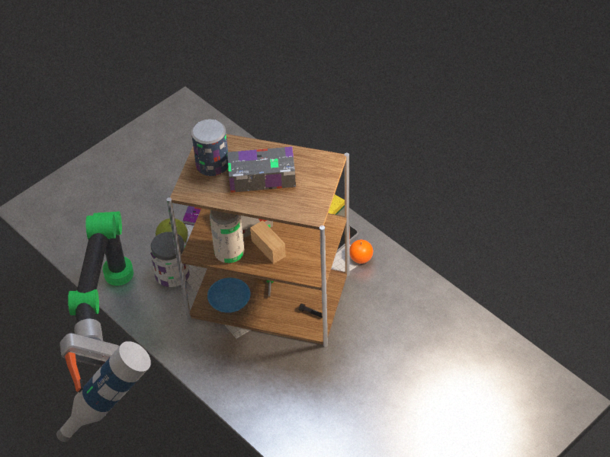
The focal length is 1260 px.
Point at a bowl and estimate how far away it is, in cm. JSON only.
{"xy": [229, 295], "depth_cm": 307.3}
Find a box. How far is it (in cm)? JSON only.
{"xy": [261, 169], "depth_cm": 269.8}
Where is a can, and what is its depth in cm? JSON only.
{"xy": [210, 147], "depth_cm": 268.6}
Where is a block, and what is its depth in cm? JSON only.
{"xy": [268, 241], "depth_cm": 284.8}
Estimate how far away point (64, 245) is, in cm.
320.8
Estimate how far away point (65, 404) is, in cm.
365.5
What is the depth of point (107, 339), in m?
3.80
